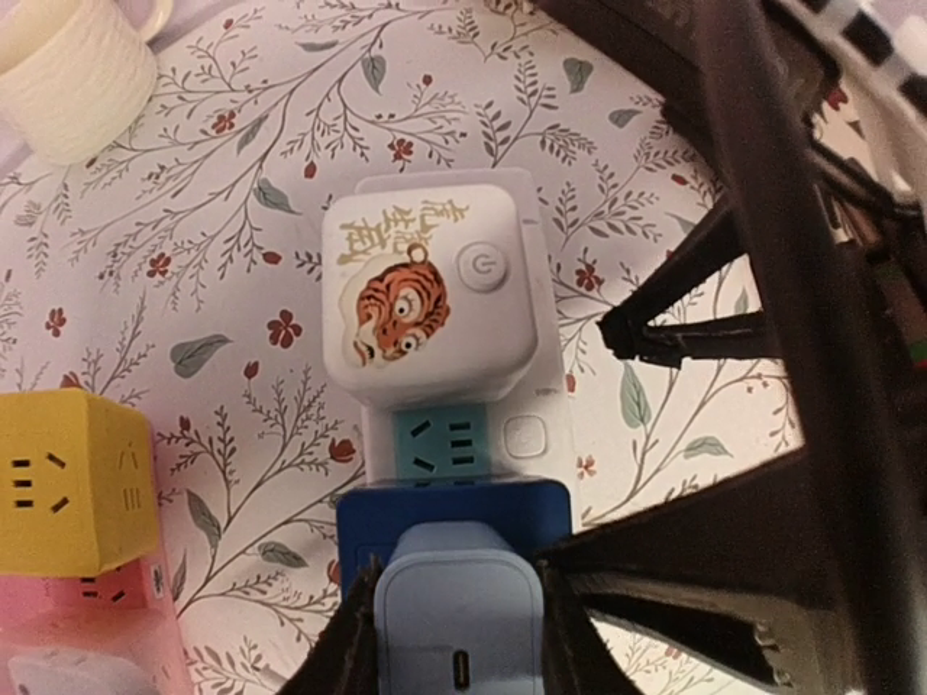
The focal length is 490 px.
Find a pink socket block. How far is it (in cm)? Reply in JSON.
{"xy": [118, 614], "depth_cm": 14.1}
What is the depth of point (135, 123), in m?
0.239
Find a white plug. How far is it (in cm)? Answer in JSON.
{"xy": [426, 285], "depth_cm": 12.6}
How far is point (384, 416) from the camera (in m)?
0.136
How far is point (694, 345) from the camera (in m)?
0.159
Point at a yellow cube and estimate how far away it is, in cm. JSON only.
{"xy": [78, 506], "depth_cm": 11.2}
